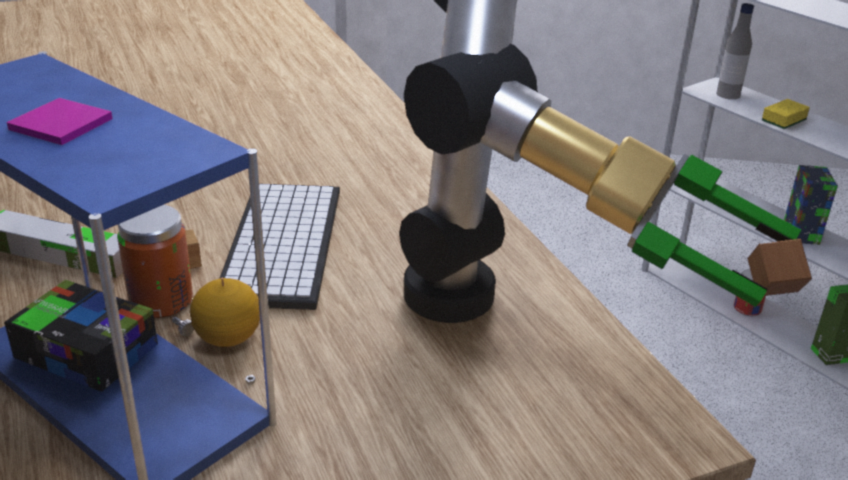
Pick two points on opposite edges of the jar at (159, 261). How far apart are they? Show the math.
True size: about 7.7 cm
Edges: (122, 268), (188, 257)
Size in the image = sqrt((188 - 122)^2 + (268 - 257)^2) = 67 px
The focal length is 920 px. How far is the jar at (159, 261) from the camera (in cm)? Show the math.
Depth = focal length * true size / size in the image = 920 * 7.7 / 67 = 105.7 cm
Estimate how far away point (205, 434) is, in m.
0.931
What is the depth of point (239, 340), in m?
1.053
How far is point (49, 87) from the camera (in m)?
0.905
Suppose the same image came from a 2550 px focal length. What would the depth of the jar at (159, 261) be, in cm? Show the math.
Depth = focal length * true size / size in the image = 2550 * 7.7 / 67 = 293.1 cm
